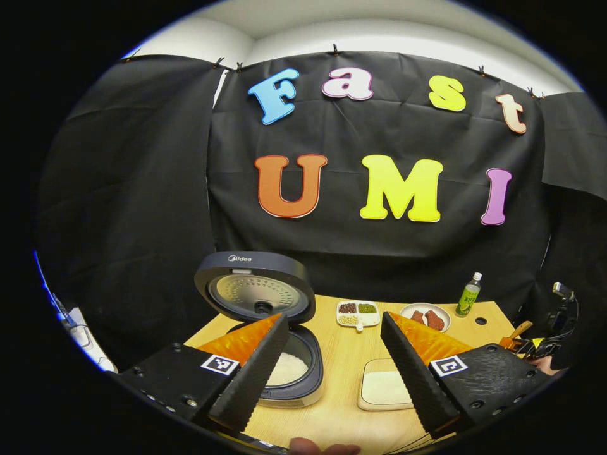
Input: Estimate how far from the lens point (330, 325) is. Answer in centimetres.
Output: 57.3 centimetres
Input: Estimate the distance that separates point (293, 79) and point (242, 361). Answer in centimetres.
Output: 108.6 centimetres
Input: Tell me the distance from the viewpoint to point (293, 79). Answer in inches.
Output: 28.4 inches
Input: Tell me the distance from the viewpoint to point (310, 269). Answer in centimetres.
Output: 84.5 centimetres
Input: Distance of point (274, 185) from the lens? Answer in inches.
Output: 33.7 inches
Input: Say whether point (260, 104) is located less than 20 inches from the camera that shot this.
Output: nope
